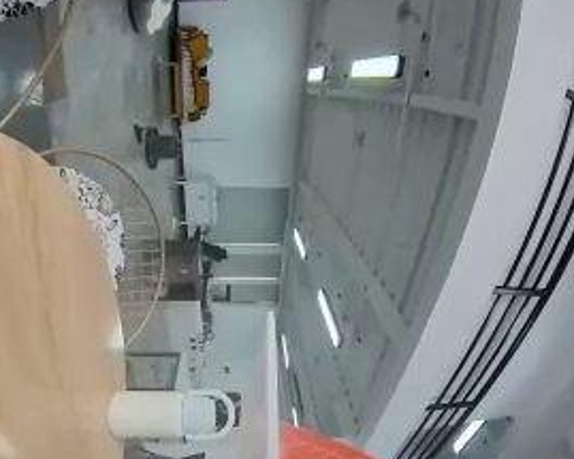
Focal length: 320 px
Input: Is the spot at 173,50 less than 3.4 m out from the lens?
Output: No
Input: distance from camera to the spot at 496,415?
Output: I'd estimate 3.2 m.
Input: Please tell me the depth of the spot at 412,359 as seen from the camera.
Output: Close to 2.3 m.
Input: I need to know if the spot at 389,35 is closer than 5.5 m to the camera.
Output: Yes
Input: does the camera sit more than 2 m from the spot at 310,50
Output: Yes
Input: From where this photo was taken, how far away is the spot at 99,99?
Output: 2.5 m or so.
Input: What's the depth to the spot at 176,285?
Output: Maybe 4.2 m.
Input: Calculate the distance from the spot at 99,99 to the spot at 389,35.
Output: About 2.8 m apart.
